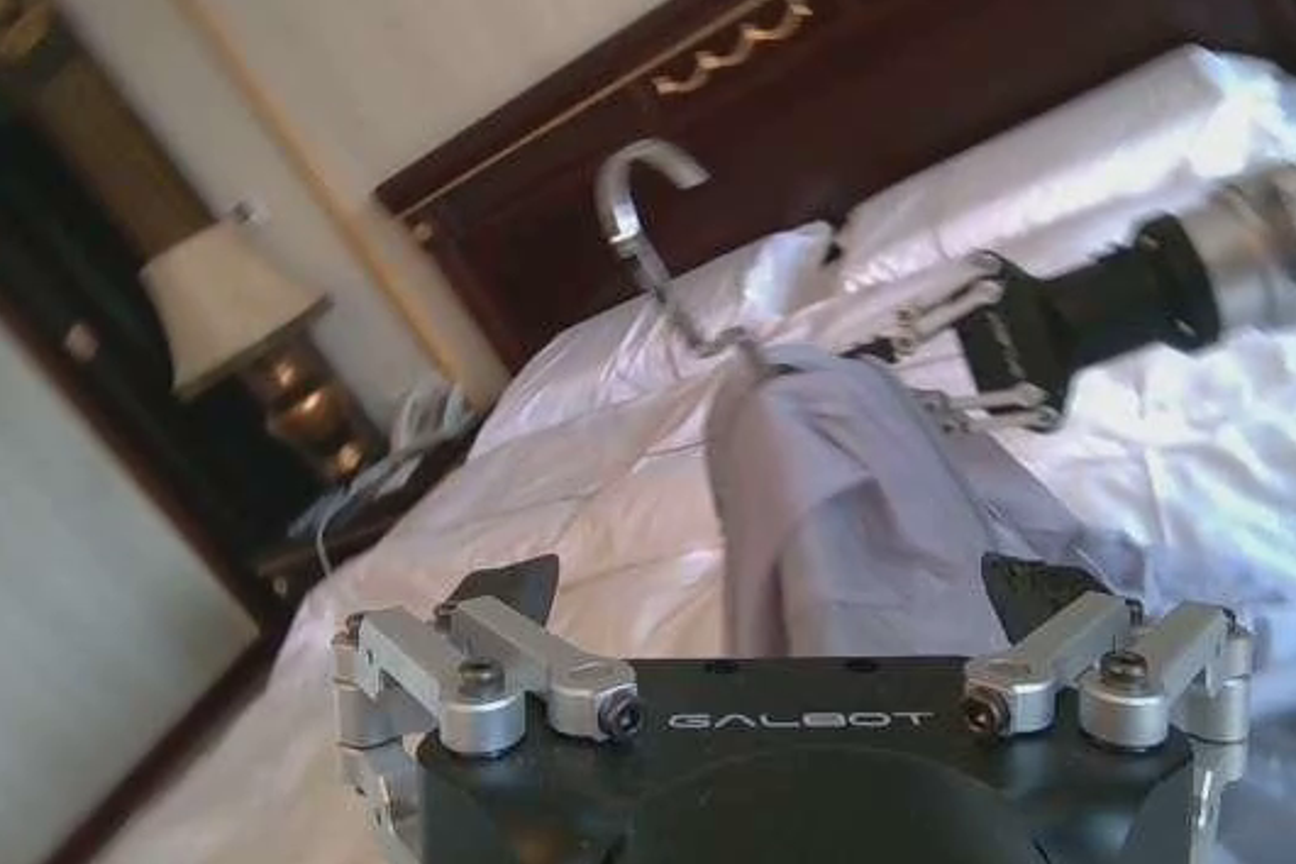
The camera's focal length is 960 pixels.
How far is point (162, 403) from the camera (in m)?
3.450
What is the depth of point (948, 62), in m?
1.830
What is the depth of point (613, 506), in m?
1.286
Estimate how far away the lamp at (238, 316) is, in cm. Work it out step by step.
Physical size ≈ 59.4 cm
Endpoints: (204, 230), (291, 445)
Size in pixels = √((291 − 204)² + (445 − 230)²) = 232 px
Distance = focal length × physical size / size in pixels = 960 × 59.4 / 232 = 245.8 cm
